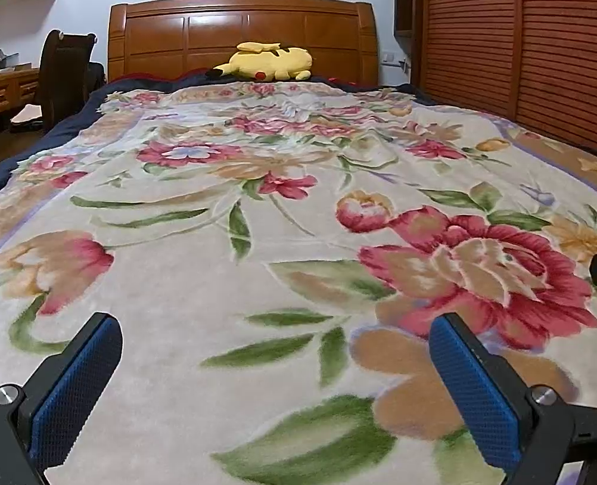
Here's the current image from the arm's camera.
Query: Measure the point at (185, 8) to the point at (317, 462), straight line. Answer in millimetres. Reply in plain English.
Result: The direct distance between the point at (185, 8) and the point at (317, 462) works out to 1856 mm.
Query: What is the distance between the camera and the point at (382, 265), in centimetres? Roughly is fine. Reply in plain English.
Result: The point at (382, 265) is at a depth of 34 cm.
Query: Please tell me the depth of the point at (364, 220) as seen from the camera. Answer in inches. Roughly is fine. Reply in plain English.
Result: The point at (364, 220) lies at roughly 17 in from the camera.
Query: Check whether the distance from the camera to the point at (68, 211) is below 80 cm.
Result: yes
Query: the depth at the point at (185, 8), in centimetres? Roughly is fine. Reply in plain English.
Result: The estimated depth of the point at (185, 8) from the camera is 144 cm.
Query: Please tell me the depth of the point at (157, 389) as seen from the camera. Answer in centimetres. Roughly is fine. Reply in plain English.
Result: The point at (157, 389) has a depth from the camera of 20 cm.
